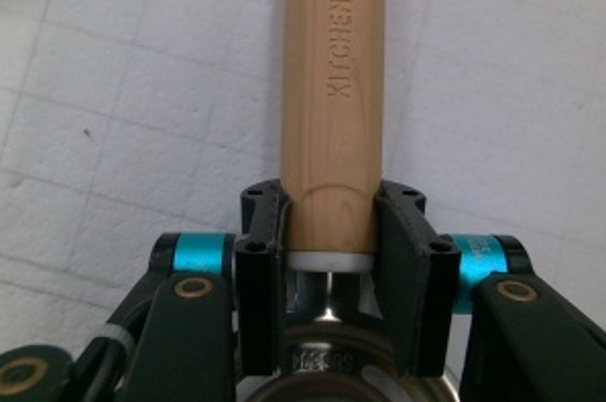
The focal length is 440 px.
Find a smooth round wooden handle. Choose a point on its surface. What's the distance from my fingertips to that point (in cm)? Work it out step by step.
Where the fingertips would meet: pixel (324, 226), depth ≈ 11.4 cm
Smooth round wooden handle: pixel (336, 19), depth ≈ 8.7 cm
Forward = object depth - fingertip depth = 8.7 - 11.4 = -2.7 cm
Right of the fingertips ≈ 0.0 cm
Down from the fingertips ≈ -4.3 cm
Total distance = sqrt(forward^2 + right^2 + down^2) = sqrt((-2.7)^2 + 0.0^2 + (-4.3)^2) = 5.1 cm
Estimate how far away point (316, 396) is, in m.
0.08
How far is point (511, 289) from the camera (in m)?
0.07
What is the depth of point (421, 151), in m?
0.11
